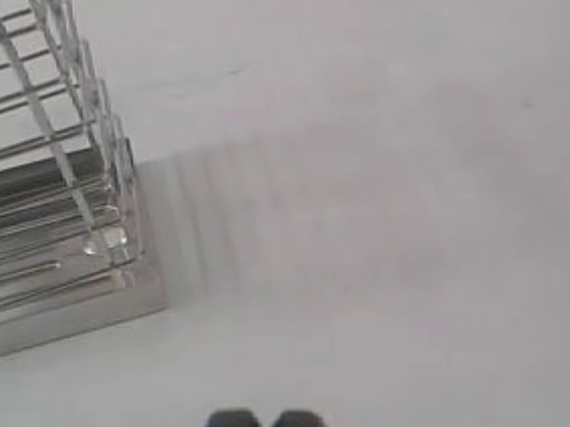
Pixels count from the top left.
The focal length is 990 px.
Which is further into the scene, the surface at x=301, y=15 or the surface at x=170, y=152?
Given the surface at x=301, y=15 and the surface at x=170, y=152, the farther one from the lens is the surface at x=301, y=15.
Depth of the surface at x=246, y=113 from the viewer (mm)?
The camera depth at the surface at x=246, y=113 is 473 mm.
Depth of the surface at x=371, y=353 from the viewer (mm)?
Looking through the camera, the surface at x=371, y=353 is about 343 mm away.
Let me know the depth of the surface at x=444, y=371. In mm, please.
Seen from the camera, the surface at x=444, y=371 lies at a depth of 332 mm.
